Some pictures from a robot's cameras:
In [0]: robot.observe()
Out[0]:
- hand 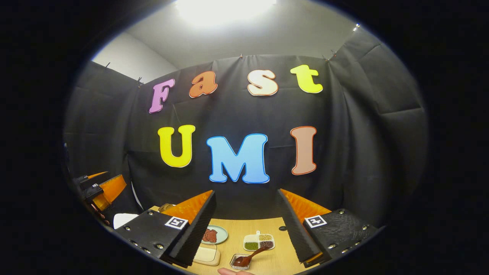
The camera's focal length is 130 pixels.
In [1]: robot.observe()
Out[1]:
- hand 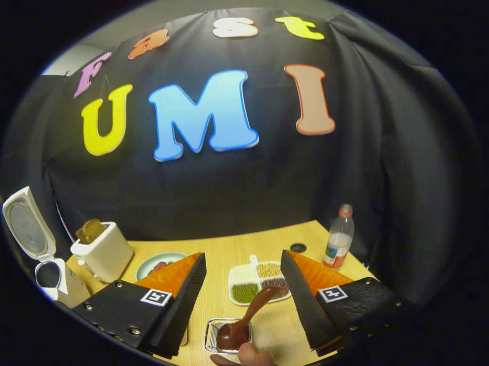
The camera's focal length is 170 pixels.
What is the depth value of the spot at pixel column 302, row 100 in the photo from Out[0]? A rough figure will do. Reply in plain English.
In camera coordinates, the spot at pixel column 302, row 100 in the photo from Out[0] has a depth of 0.64m.
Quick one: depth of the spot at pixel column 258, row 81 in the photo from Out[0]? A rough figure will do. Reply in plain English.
Measured from the camera, the spot at pixel column 258, row 81 in the photo from Out[0] is 0.69m away.
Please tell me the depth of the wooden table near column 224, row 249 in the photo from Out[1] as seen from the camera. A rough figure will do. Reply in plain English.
The z-distance from the camera to the wooden table near column 224, row 249 in the photo from Out[1] is 0.49m.
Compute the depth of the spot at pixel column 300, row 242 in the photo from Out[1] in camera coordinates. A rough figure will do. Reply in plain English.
The spot at pixel column 300, row 242 in the photo from Out[1] sits 0.46m from the camera.
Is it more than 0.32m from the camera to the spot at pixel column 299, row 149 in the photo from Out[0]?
yes
